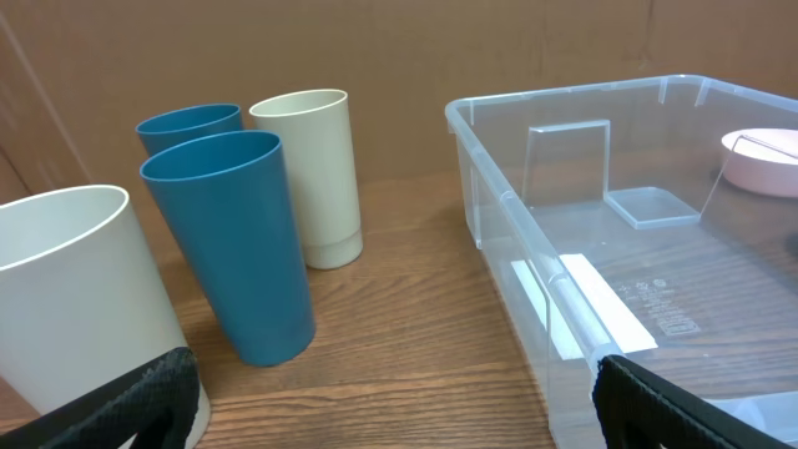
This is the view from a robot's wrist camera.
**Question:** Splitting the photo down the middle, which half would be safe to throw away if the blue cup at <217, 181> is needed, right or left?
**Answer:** right

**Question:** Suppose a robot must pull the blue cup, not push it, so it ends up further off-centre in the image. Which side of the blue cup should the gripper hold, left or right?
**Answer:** left

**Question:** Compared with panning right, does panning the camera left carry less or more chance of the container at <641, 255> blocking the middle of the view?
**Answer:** less

